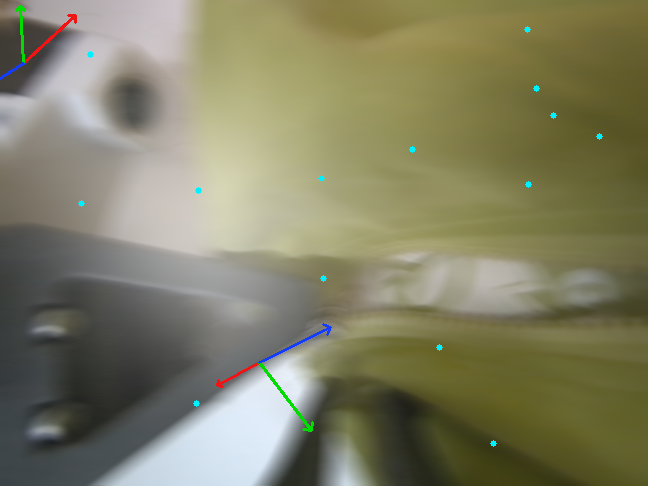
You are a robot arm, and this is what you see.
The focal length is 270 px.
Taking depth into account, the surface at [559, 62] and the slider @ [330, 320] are 99 mm apart.
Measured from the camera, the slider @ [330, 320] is 108 mm away.
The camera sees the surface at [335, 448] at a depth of 101 mm.
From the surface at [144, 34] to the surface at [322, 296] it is 218 mm.
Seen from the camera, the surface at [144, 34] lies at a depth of 202 mm.
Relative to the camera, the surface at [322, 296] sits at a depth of 109 mm.
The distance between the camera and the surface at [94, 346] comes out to 88 mm.
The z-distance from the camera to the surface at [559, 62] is 56 mm.
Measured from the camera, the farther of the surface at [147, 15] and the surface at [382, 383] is the surface at [147, 15].
